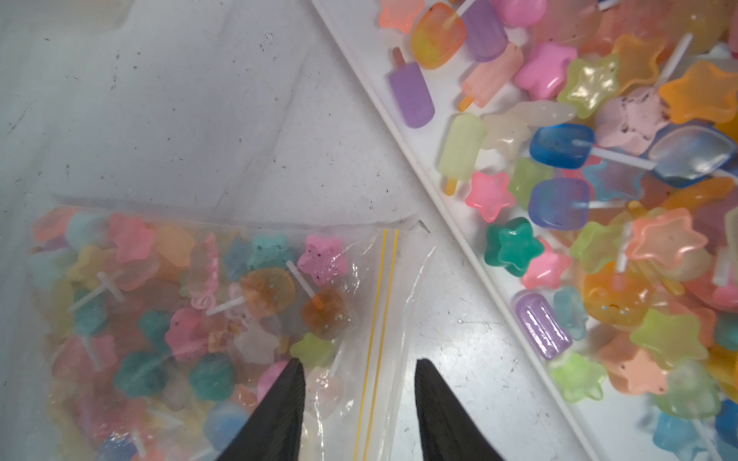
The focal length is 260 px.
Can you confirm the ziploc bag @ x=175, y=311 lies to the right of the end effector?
no
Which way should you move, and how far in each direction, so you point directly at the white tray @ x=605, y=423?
right 11.3 centimeters, then down 4.3 centimeters
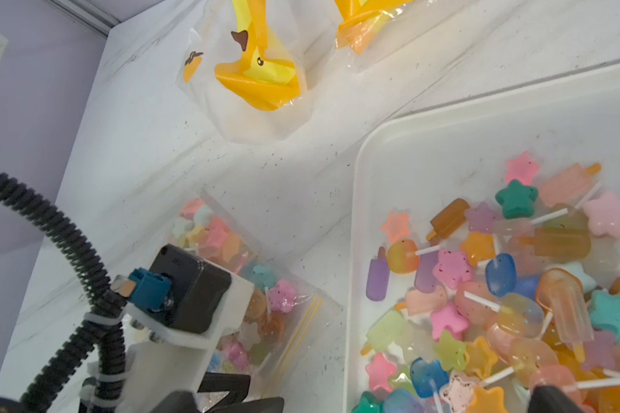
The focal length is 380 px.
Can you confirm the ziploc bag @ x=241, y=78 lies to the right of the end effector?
no
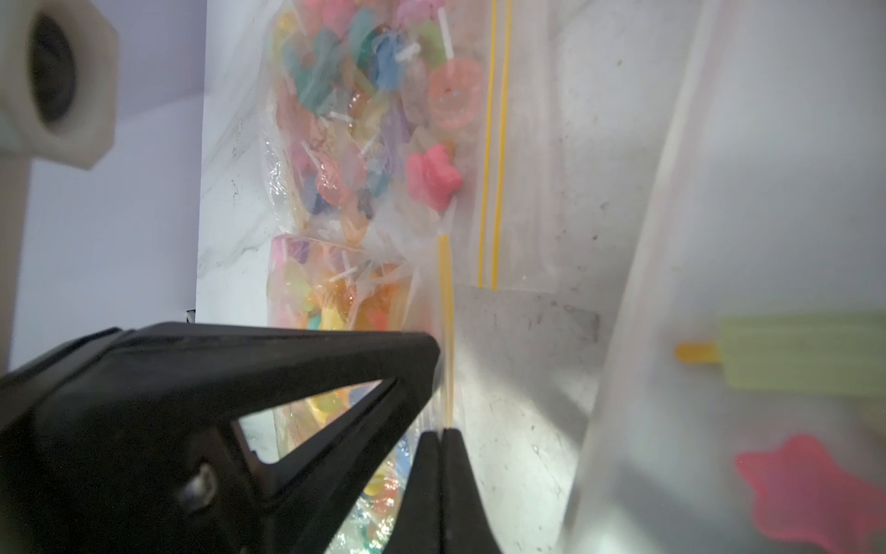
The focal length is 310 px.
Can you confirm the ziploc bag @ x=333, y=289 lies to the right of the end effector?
no
